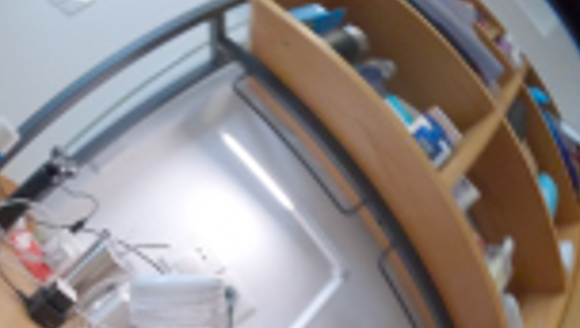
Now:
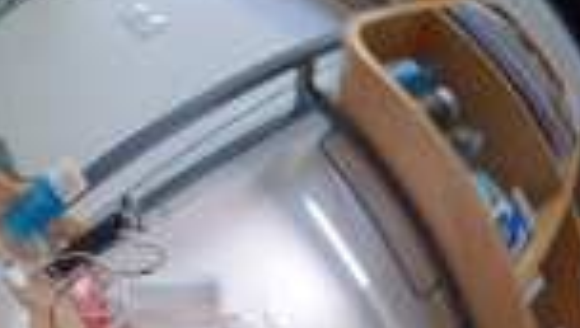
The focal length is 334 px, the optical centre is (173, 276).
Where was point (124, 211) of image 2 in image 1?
[55, 160]
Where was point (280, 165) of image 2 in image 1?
[201, 113]
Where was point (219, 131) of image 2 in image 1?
[141, 88]
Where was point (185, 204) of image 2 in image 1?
[113, 156]
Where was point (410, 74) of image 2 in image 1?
[316, 16]
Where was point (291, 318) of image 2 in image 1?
[225, 250]
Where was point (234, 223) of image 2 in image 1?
[161, 168]
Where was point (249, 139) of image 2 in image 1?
[170, 91]
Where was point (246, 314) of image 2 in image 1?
[180, 250]
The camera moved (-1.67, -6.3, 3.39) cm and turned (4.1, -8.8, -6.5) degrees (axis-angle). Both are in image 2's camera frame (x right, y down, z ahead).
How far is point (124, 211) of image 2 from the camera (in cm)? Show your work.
Same point in image 1: (55, 160)
Lens distortion: too large to triangulate
Depth ≈ 43.2 cm
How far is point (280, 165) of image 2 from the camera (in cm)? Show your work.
Same point in image 1: (201, 113)
Lens distortion: too large to triangulate
Depth ≈ 58.9 cm
